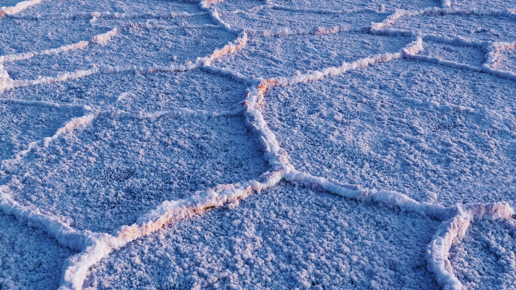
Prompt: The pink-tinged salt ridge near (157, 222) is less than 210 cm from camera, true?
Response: No

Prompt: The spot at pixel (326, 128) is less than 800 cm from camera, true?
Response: Yes

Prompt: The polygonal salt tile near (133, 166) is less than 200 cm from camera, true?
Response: No

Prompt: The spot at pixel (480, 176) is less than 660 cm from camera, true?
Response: Yes

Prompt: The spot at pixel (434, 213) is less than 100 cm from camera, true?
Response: No

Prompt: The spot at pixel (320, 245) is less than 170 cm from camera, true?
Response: No

